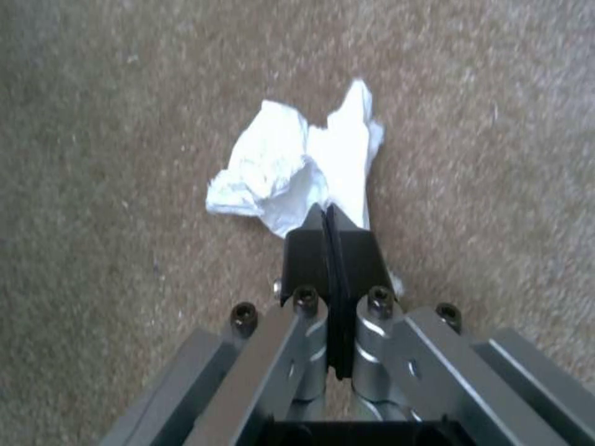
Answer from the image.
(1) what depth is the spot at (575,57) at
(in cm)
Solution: 17.7
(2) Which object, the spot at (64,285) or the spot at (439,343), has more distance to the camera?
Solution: spot at (64,285)
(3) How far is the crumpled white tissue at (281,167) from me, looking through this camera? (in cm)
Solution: 14.1
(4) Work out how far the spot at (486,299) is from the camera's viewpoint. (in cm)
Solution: 15.1
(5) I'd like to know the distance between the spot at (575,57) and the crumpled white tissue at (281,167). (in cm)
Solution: 18.4
